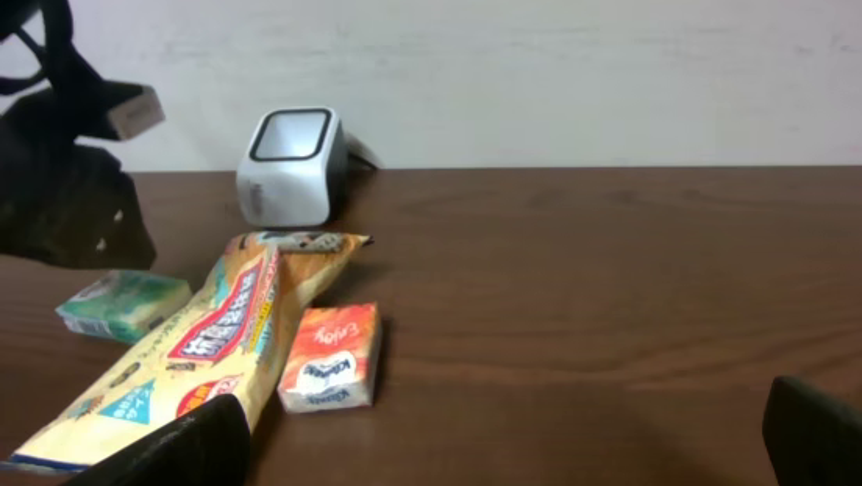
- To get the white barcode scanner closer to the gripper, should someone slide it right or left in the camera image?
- right
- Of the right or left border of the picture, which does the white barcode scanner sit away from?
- right
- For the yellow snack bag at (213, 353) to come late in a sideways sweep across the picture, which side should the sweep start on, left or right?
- right
